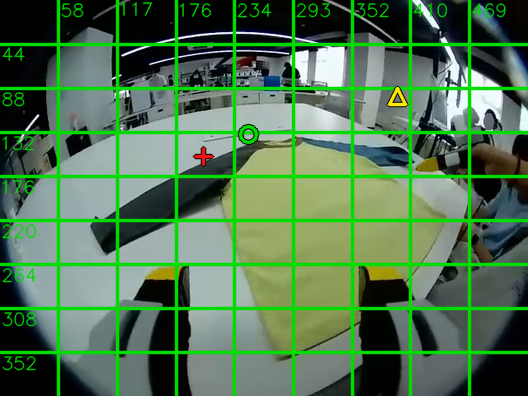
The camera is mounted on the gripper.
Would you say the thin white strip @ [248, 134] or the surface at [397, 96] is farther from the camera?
the surface at [397, 96]
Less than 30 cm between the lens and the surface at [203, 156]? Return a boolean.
false
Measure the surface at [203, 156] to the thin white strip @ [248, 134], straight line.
18.8 cm
